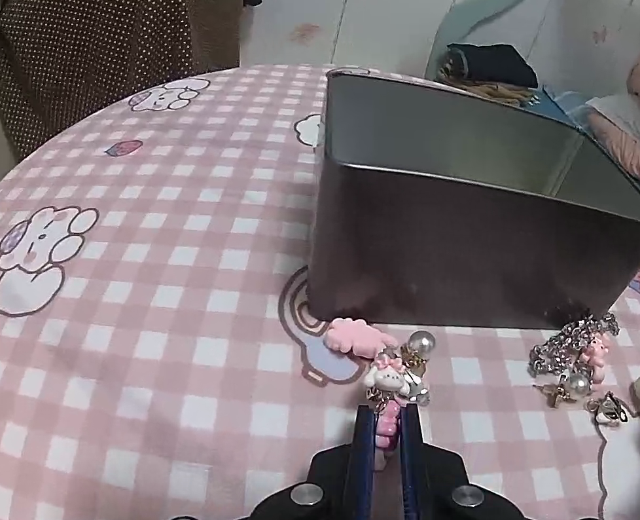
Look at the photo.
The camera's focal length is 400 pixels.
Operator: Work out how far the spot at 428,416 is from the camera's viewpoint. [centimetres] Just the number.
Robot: 13
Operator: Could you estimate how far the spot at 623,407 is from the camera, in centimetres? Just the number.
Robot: 13
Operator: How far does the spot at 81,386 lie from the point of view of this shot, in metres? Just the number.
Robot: 0.13
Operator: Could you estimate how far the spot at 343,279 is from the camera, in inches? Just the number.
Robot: 6
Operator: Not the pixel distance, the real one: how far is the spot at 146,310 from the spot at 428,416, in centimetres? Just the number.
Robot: 12
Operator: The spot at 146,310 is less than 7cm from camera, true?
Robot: No.
